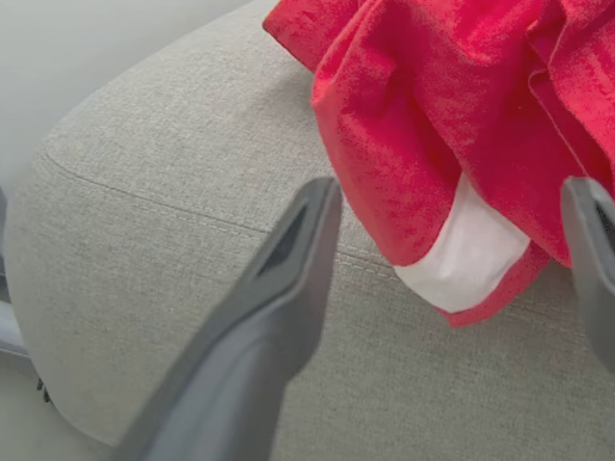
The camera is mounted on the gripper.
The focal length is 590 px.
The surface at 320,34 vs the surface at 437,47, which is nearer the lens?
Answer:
The surface at 437,47
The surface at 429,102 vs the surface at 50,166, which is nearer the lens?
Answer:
The surface at 429,102
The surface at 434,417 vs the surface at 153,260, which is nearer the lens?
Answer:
The surface at 434,417
